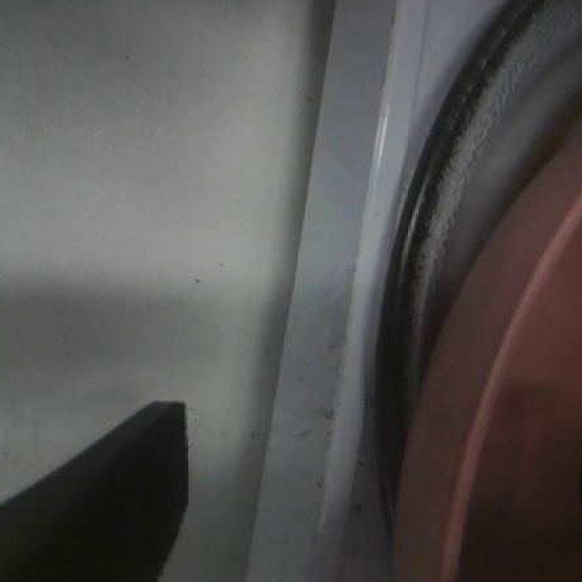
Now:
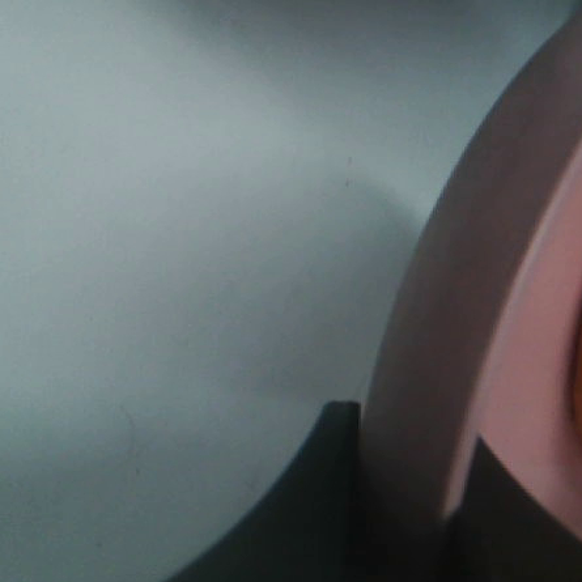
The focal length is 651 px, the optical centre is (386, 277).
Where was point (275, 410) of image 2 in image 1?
out of view
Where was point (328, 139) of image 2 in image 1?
out of view
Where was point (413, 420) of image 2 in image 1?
moved
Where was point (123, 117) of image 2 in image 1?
out of view
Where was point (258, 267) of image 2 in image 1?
out of view
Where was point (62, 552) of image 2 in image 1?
out of view
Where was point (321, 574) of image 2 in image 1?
on the gripper
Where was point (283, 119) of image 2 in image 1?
out of view
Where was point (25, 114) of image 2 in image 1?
out of view
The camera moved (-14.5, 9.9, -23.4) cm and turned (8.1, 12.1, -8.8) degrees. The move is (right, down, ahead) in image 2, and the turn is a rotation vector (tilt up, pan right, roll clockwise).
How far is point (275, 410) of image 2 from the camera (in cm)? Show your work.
Same point in image 1: out of view, so can't triangulate
Depth ~ 27.8 cm
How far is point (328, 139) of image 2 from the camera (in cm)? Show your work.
Same point in image 1: out of view, so can't triangulate
Depth ~ 28.1 cm
